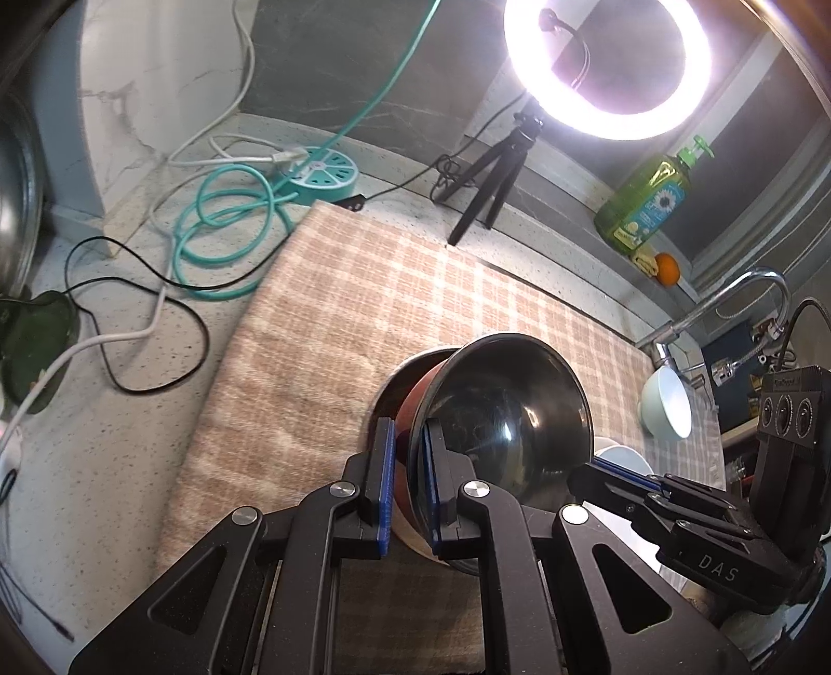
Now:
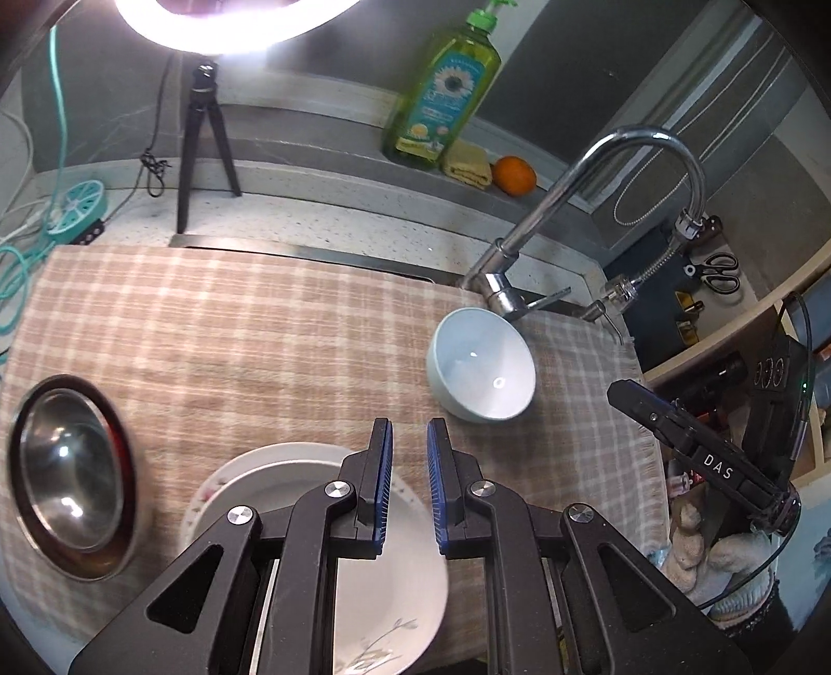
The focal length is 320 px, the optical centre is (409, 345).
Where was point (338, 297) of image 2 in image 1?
[589, 341]
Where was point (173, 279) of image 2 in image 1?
[483, 290]
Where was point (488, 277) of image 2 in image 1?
[658, 346]
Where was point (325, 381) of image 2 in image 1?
[596, 400]
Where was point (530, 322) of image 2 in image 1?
hidden
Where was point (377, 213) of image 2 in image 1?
[580, 277]
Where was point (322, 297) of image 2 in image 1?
[582, 339]
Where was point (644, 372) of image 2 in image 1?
[722, 433]
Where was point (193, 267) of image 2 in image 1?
[497, 285]
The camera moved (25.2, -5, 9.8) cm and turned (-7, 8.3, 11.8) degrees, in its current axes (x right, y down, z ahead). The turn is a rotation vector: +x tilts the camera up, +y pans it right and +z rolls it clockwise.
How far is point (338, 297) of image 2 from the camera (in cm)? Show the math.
In image 1: (589, 341)
Lens distortion: too large to triangulate
Estimated depth ≈ 31.9 cm
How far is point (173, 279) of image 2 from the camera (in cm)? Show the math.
In image 1: (483, 290)
Lens distortion: too large to triangulate
Estimated depth ≈ 25.3 cm
